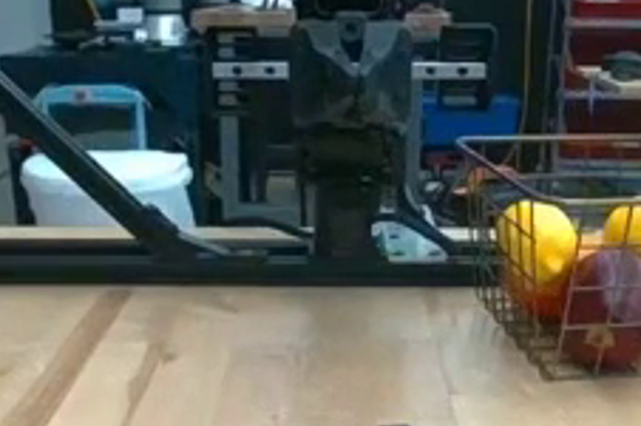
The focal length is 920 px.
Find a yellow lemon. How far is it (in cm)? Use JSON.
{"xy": [537, 234], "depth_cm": 63.5}
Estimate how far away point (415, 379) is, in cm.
59.2
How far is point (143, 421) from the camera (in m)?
0.53
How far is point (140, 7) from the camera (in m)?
2.74
